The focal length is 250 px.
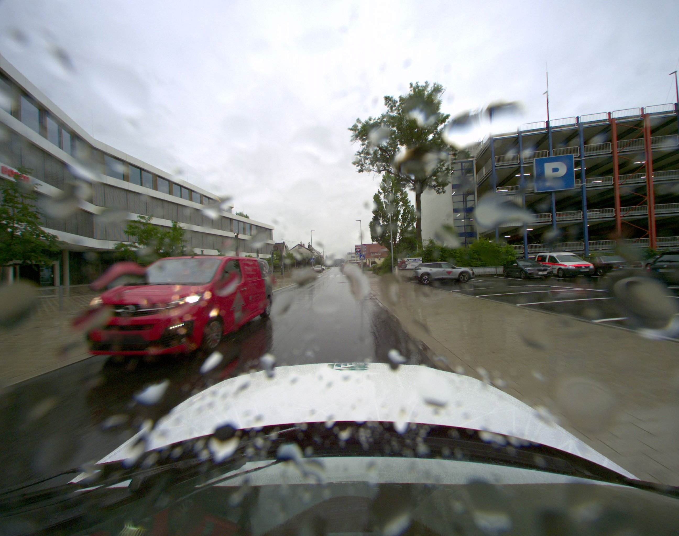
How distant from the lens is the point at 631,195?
91.3 feet

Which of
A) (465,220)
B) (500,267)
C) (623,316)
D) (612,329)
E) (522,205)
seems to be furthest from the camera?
(465,220)

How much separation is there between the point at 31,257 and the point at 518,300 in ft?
78.0

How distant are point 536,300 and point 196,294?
10083 millimetres

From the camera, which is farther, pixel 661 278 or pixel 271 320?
pixel 661 278

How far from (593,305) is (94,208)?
46.1 metres

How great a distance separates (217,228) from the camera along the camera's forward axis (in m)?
52.6

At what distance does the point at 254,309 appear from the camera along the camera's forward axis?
263 inches

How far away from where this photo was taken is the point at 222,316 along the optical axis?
494cm

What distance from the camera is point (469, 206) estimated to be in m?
31.1

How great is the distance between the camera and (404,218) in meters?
39.0

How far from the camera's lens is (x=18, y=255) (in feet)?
44.2

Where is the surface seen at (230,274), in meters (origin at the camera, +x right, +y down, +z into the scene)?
(-2.31, 0.15, 5.14)

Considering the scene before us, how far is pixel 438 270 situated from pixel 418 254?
672 cm

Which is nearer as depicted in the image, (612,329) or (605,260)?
(612,329)

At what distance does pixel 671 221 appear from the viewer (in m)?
26.7

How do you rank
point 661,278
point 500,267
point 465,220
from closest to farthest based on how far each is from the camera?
point 661,278 < point 500,267 < point 465,220

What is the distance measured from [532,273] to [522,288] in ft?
25.3

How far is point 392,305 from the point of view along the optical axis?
988cm

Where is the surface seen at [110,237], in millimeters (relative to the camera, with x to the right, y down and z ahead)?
(-30823, -3743, 33437)

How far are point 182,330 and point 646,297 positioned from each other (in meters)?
12.6

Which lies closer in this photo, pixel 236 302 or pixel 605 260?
pixel 236 302

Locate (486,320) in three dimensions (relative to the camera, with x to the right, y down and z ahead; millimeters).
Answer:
(3554, 1338, 6362)
